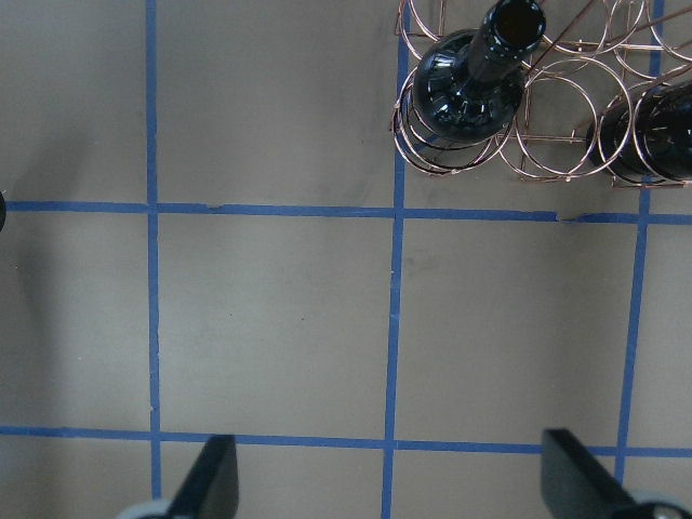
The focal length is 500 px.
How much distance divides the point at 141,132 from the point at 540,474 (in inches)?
21.04

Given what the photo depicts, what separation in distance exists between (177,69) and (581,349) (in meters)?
0.486

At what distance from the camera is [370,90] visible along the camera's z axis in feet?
1.576

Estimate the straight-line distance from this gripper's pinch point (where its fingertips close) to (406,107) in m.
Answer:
0.324

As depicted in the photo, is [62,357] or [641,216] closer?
[641,216]

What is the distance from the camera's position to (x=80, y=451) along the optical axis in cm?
53.2

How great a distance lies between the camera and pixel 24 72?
1.599 ft

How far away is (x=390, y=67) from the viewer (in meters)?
0.477

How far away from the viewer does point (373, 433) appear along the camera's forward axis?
52.0 centimetres

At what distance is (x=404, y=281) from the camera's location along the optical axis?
0.501m

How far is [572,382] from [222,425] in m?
0.364

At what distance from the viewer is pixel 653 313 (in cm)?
49.8

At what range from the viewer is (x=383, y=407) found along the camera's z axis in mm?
517

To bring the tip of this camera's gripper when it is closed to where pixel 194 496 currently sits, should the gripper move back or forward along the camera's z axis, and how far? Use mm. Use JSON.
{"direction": "back", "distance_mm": 47}

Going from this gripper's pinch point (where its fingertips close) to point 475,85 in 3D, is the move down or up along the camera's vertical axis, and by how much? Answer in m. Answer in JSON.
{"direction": "up", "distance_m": 0.160}

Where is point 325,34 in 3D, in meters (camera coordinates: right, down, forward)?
(-0.025, -0.212, 0.475)

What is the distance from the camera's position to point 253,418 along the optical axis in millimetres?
522

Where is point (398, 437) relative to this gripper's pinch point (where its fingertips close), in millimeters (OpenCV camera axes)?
(37, 129, 361)

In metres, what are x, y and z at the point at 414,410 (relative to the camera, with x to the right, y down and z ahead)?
(0.064, 0.159, 0.516)

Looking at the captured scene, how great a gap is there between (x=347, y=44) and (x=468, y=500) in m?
0.479

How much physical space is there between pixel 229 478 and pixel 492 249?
1.324ft

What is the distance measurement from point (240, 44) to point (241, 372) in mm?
325

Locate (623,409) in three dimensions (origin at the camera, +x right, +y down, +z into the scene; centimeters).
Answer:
(27.7, 15.7, 51.0)
